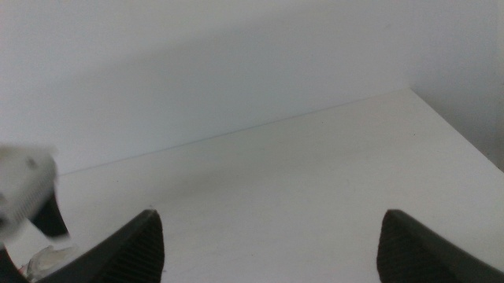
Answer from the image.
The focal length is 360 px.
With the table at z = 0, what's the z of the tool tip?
18.0cm
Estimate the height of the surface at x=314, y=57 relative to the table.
9.7cm
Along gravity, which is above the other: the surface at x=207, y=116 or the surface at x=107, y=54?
The surface at x=107, y=54
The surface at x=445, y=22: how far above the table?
9.6cm
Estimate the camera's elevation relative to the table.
26.1cm
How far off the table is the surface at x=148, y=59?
16.9cm
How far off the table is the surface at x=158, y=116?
6.7cm
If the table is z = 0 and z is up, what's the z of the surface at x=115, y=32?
22.5cm
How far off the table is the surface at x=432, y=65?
3.0cm
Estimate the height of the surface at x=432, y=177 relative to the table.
0.0cm
